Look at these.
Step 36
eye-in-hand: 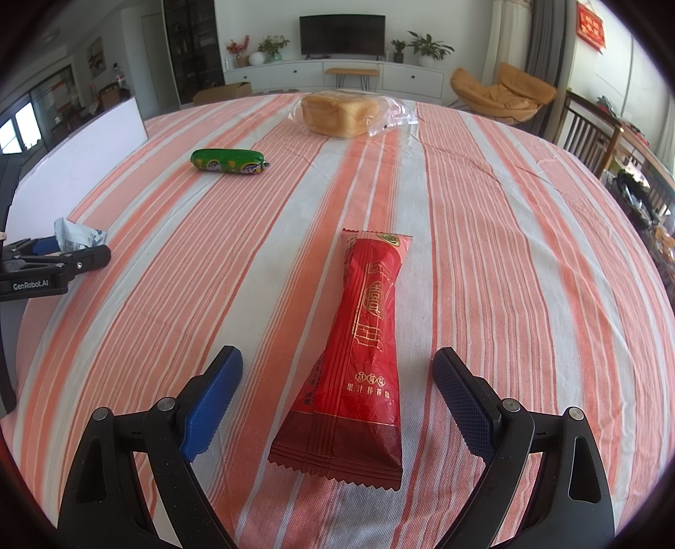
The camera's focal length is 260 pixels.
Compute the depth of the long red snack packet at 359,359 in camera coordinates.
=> 83 millimetres
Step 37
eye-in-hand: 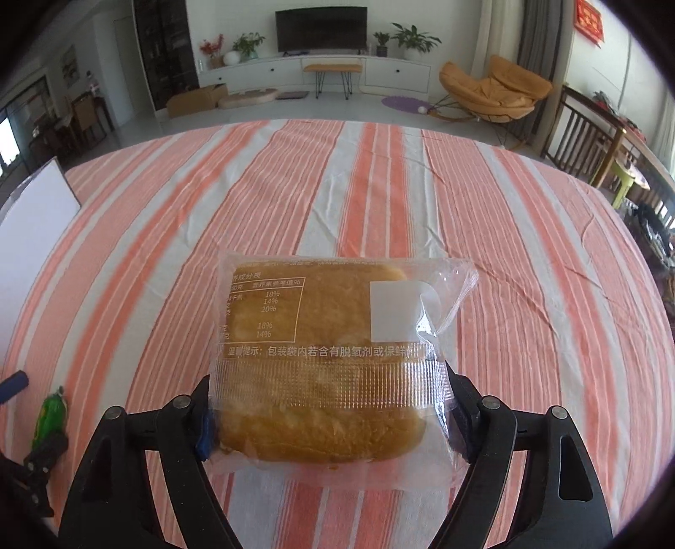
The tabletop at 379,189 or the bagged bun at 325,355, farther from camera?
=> the tabletop
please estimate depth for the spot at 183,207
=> 216 millimetres
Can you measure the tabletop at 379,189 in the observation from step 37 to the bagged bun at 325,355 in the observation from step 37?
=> 178 millimetres
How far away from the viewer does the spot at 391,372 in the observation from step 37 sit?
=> 79 millimetres
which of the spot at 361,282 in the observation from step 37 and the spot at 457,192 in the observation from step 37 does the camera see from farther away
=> the spot at 457,192 in the observation from step 37
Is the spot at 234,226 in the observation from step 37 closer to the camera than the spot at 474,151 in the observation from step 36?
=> yep
